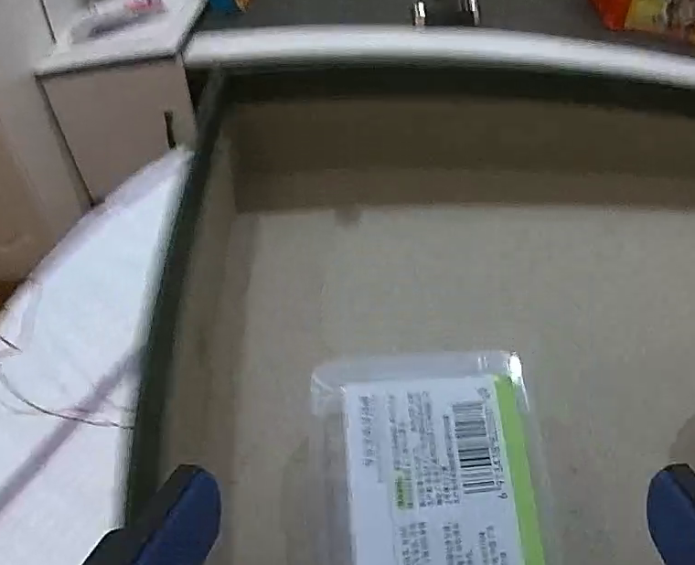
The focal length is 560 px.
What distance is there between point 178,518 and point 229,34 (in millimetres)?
1008

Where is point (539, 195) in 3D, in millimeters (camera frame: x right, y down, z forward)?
(84, -40, 239)

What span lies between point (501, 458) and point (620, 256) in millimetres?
125

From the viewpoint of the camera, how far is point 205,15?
1008 mm

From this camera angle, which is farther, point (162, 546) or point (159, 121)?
point (159, 121)

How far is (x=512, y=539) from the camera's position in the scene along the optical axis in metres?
0.13

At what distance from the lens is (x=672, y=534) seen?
0.09 metres

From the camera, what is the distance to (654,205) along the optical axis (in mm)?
236

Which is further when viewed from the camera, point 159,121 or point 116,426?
point 159,121

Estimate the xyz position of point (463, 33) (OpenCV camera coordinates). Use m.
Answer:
(0.194, -0.448, 0.924)

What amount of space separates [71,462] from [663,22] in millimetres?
1205

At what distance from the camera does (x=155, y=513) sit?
0.09 m

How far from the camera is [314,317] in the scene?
206mm

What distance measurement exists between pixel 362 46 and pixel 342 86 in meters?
0.76

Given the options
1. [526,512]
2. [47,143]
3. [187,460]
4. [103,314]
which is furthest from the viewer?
[47,143]

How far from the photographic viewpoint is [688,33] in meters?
0.93

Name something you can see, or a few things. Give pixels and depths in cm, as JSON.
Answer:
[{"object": "big dark-rimmed tray", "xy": [168, 297], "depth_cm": 15.5}]

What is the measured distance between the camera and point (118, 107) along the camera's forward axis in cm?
97.6
